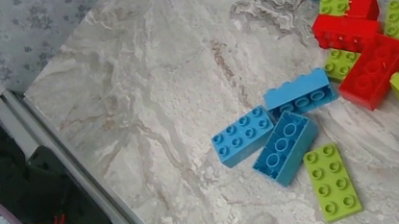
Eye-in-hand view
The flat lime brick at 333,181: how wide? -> I'd put it at 3.3cm.
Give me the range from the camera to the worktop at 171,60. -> 50.3cm, roughly.
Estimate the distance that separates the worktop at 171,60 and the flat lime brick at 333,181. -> 27.9cm
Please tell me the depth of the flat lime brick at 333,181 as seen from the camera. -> That's 32.0cm.
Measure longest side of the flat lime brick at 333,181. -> My estimate is 6.4cm.
